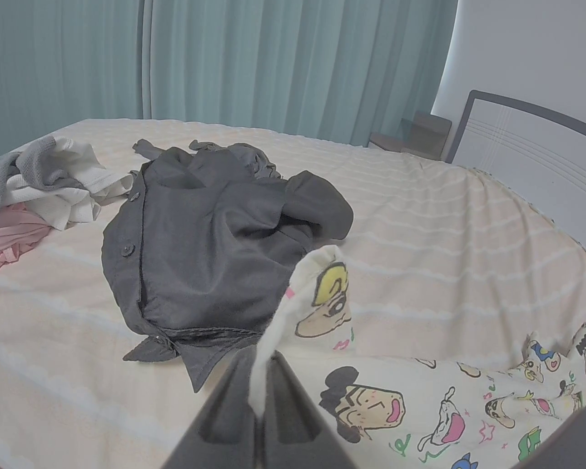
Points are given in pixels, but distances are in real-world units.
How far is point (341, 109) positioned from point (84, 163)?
1337 mm

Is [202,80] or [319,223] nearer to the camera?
[319,223]

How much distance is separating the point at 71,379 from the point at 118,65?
59.96 inches

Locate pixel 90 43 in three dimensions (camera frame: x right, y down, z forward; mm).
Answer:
(-1093, -1092, 773)

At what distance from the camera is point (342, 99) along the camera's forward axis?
1.253 meters

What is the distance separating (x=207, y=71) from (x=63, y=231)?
46.80 inches

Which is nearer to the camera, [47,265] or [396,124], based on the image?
[47,265]

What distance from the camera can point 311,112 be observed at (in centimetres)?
126.6

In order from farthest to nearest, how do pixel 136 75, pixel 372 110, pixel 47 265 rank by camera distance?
pixel 372 110 → pixel 136 75 → pixel 47 265

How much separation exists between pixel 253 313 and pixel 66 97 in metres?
1.784

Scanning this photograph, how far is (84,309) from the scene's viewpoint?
0.175m

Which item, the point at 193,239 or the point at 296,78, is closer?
the point at 193,239

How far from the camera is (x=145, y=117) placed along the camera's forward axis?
1.086 meters

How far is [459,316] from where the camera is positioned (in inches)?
10.96

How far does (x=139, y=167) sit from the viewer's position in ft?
1.489

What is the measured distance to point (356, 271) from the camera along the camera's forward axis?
1.051 ft

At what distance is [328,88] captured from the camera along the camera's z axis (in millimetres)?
1190

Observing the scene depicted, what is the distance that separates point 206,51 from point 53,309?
1347mm

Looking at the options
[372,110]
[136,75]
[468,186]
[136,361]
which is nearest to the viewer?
[136,361]

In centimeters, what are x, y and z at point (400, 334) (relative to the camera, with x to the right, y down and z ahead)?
(12.3, 11.2, 24.7)

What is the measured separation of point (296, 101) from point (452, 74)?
98.6cm

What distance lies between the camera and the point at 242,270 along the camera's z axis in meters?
0.168

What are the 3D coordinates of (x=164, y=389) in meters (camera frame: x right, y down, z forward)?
(-0.097, 0.124, 0.148)
